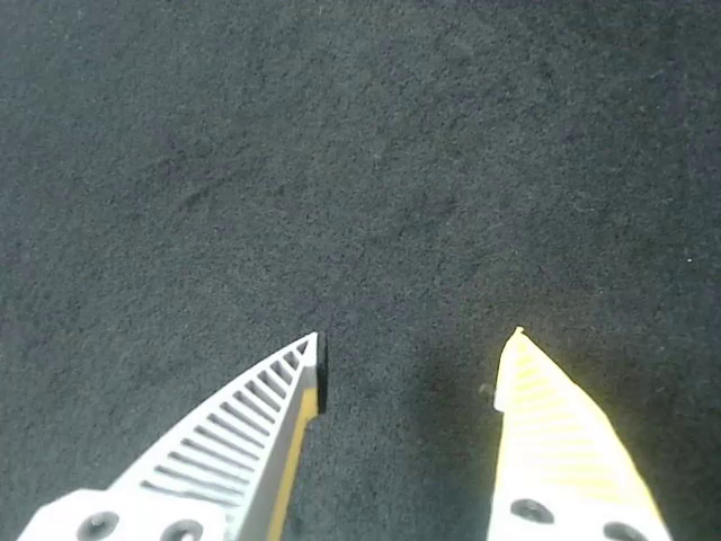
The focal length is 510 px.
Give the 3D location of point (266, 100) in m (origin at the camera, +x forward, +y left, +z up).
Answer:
(0.190, 0.030, 0.060)

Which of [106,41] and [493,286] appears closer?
[493,286]

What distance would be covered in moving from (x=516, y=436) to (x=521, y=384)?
0.057ft

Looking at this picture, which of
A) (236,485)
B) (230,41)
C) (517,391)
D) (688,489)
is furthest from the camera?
(230,41)

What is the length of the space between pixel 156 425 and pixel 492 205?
130mm

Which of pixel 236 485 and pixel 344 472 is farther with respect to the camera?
pixel 344 472

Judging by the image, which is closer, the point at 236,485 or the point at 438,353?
the point at 236,485

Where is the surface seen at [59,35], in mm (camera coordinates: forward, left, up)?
(222, 125, 99)

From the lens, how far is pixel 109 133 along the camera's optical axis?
20.3cm

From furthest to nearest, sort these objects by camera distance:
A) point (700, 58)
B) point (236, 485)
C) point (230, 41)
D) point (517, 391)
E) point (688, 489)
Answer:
point (230, 41)
point (700, 58)
point (688, 489)
point (517, 391)
point (236, 485)

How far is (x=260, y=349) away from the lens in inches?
6.57

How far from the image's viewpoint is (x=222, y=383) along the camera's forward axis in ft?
0.550

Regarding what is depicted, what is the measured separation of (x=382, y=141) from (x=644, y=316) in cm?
9.6

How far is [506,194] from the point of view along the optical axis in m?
0.161

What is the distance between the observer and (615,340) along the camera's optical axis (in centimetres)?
14.4

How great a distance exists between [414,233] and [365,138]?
1.53 inches

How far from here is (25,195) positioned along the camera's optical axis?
8.08 inches

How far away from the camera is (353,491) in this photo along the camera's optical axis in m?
0.150

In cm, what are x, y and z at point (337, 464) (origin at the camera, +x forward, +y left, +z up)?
(15.3, 0.3, -6.0)

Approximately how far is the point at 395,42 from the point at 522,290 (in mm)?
98

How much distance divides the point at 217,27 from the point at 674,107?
0.538 ft

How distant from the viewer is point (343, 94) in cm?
18.3

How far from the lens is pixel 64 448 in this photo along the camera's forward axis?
0.175 metres
